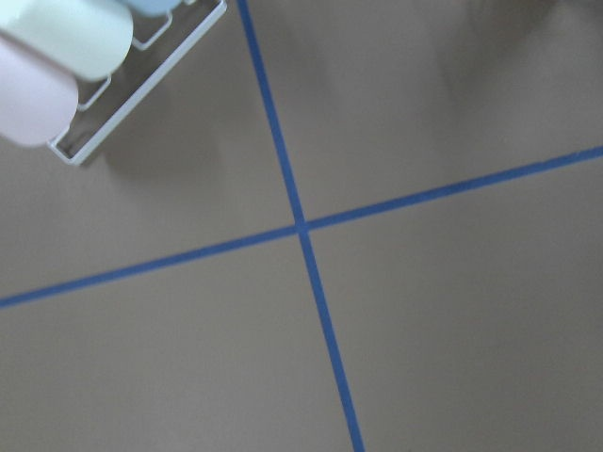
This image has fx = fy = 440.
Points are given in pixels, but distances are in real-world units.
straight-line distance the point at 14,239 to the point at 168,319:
17.9cm
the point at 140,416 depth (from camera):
42.4cm
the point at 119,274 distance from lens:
43.2cm
